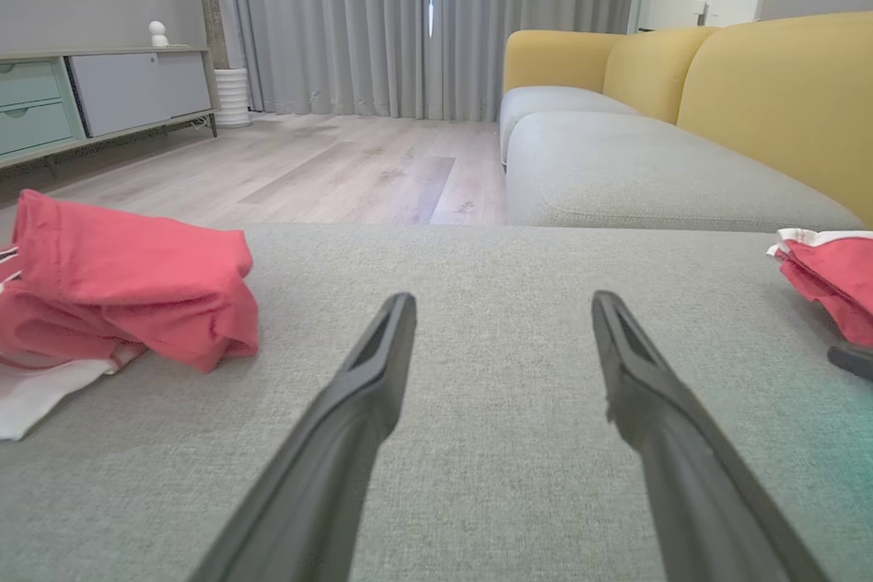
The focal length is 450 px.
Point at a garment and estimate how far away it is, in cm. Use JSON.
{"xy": [114, 284], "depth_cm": 21.9}
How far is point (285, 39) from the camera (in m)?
3.342
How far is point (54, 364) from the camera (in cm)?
24.1
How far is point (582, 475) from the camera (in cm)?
20.8
